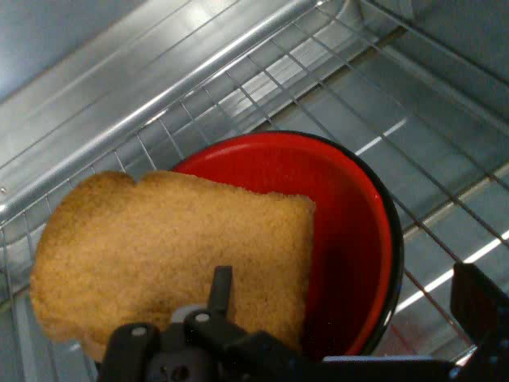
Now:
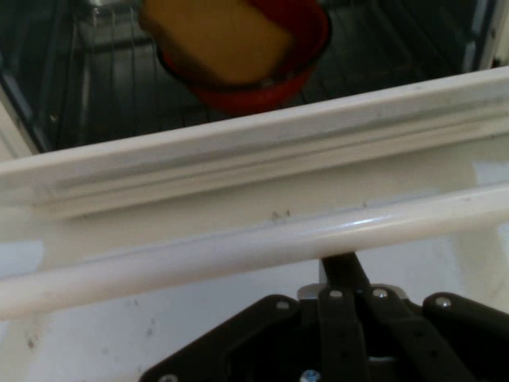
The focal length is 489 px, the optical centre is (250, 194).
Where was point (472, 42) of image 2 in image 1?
out of view
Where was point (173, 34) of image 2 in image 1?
[104, 325]
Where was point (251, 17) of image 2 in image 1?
[225, 202]
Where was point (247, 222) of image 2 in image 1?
out of view
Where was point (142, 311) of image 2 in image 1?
out of view
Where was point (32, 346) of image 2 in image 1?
out of view
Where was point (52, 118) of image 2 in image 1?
out of view
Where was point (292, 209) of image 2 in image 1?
out of view
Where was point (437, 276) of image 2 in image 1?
out of view
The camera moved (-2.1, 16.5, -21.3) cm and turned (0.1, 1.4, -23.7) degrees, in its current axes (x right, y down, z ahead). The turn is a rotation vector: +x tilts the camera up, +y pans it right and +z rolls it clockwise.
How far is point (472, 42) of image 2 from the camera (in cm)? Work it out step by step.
Match in image 1: out of view, so can't triangulate
Depth by eye ≈ 41.9 cm
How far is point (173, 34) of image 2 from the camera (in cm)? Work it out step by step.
Match in image 1: (104, 325)
Lens distortion: small
Without the rotation = (104, 325) rotated by (-0.1, -1.4, 23.7) degrees = (50, 254)
Disparity in y = 254 − 34 = 220 px
Pixels from centre = 254 − 194 = 60 px
Depth = (focal length × move down − pixels from centre × move ahead) ÷ disparity = (489 × 16.5 − 60 × (-21.3)) ÷ 220 = (8068.5 − (-1278)) ÷ 220 = 9346.5 ÷ 220 = 42.5 cm
